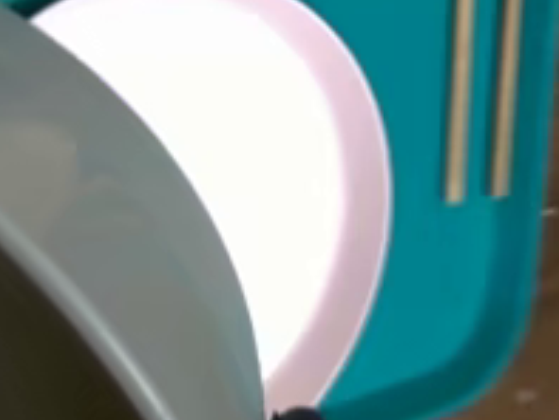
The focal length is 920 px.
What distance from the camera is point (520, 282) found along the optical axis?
440 millimetres

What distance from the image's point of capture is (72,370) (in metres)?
0.117

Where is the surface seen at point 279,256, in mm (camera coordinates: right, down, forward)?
(0, 17, 349)

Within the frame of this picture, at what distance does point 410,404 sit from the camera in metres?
0.417

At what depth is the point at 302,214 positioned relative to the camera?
1.147 feet

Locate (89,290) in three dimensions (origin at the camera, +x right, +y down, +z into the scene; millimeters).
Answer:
(-14, 6, 69)

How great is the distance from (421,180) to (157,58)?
0.146 m

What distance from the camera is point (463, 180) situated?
1.343 feet

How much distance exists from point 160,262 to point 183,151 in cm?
22.9

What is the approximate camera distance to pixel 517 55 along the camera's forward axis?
1.343ft

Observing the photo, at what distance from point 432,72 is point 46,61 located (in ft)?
0.998

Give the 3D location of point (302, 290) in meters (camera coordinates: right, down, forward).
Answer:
(0.008, 0.030, 0.358)

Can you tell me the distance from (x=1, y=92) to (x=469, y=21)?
32.8cm

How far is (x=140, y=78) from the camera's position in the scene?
292 mm

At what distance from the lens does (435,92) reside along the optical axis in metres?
0.384

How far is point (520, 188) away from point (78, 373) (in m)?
0.341

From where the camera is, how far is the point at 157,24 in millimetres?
286
